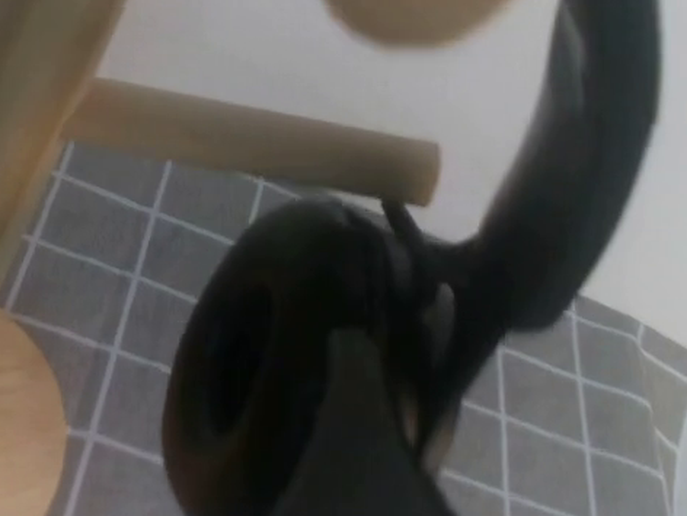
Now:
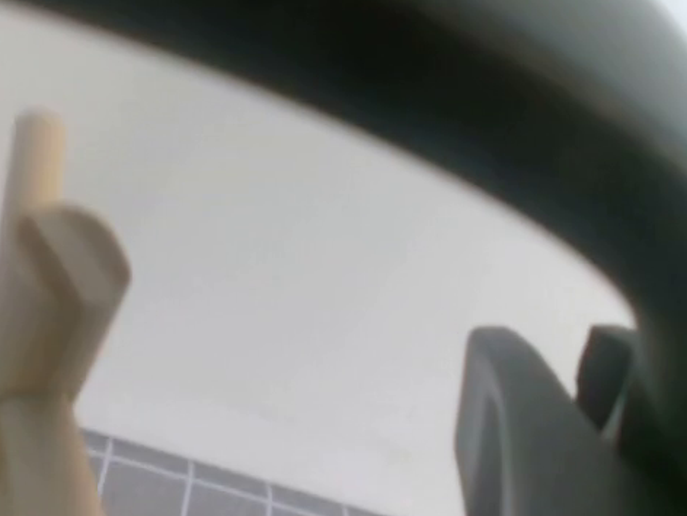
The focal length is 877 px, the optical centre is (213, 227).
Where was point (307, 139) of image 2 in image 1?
out of view
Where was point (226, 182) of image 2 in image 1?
out of view
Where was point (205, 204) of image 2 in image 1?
out of view
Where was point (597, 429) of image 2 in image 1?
on the gripper
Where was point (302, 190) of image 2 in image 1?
out of view
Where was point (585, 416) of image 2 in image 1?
on the gripper
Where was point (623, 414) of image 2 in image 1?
on the gripper
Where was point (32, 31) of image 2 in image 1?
out of view
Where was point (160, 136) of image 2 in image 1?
out of view
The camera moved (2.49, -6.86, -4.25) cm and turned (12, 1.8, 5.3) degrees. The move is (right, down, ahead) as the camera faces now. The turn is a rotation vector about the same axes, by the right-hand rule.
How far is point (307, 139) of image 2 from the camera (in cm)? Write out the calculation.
Match in image 1: out of view, so can't triangulate
Estimated depth ≈ 39.3 cm
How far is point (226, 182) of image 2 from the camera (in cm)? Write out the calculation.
Match in image 1: out of view, so can't triangulate
Estimated depth ≈ 40.9 cm
